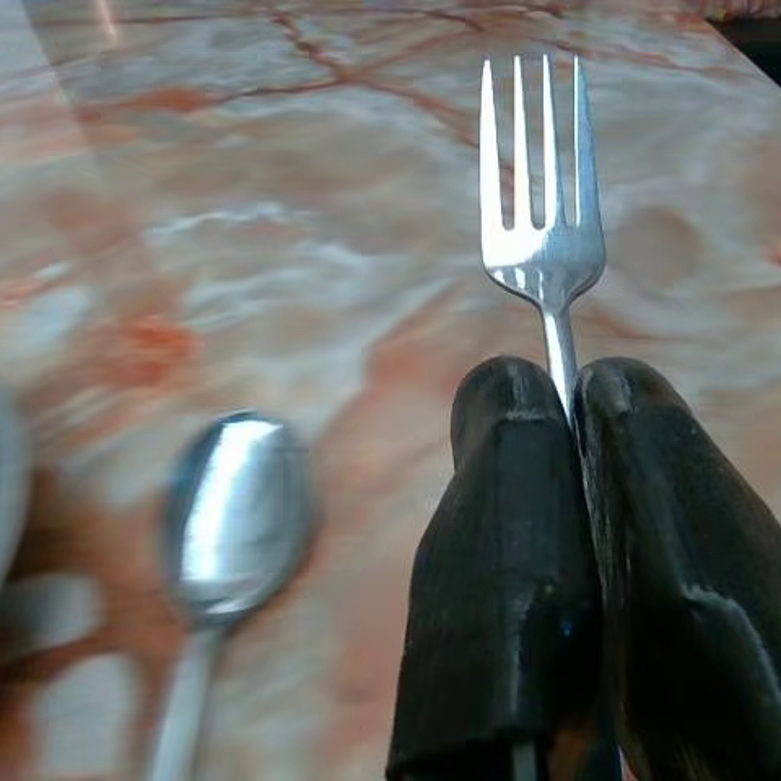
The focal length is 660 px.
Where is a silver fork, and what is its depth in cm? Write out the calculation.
Position in the image: (547, 264)
Edge pixels: (481, 242), (602, 237)
Span in the image = √((602 - 481)² + (242 - 237)²) = 121 px
True span ≈ 2.3 cm
Depth = focal length × true span / span in the image = 660 × 2.3 / 121 = 12.5 cm
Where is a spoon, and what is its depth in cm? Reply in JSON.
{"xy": [235, 529], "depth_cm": 15.6}
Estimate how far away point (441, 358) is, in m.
0.22
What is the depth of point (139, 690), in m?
0.14
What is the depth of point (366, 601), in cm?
15.8
